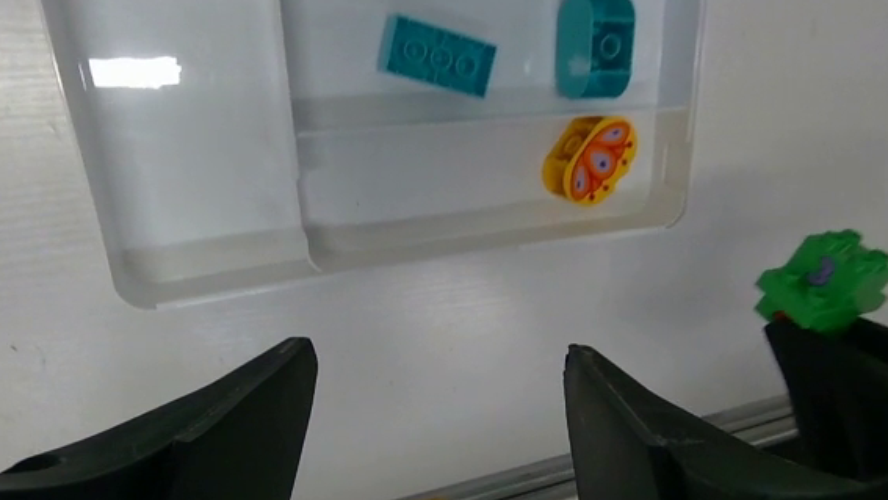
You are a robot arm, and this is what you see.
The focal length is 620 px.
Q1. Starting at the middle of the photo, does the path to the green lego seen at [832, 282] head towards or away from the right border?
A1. towards

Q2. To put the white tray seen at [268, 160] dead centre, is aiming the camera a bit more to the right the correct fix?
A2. no

